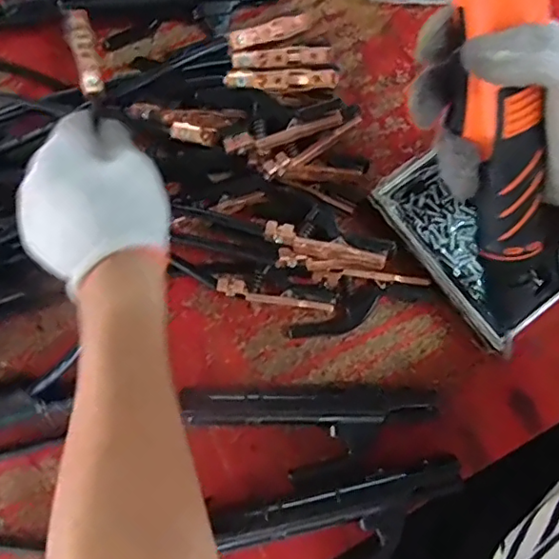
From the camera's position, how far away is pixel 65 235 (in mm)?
350

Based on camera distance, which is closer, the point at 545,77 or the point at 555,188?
the point at 545,77

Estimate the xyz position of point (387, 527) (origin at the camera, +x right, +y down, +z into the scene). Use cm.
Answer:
(7.9, 17.8, 42.3)

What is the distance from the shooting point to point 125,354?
32.7 centimetres

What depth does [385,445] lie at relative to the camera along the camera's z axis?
1.400 feet

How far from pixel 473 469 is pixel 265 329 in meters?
0.191

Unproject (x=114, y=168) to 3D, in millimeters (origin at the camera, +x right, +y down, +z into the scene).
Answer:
(-109, -75, 374)

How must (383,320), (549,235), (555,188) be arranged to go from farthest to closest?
(383,320), (549,235), (555,188)

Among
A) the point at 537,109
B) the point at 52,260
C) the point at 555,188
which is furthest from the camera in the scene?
the point at 52,260

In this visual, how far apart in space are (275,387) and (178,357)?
82 millimetres

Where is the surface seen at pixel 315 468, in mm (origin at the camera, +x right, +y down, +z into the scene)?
(28, 139, 432)

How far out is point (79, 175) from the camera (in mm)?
360

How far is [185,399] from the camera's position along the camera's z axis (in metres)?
0.436

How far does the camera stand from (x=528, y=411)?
0.445 metres

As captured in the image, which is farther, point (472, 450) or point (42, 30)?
point (42, 30)

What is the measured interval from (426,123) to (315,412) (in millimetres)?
229

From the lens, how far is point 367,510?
41.9 cm

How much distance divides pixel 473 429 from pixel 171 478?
0.788 ft

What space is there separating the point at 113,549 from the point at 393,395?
229 millimetres

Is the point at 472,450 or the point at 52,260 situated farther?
the point at 472,450

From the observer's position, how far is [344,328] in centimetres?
46.4

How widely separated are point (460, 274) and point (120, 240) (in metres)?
0.260

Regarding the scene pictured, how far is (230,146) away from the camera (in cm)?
43.7
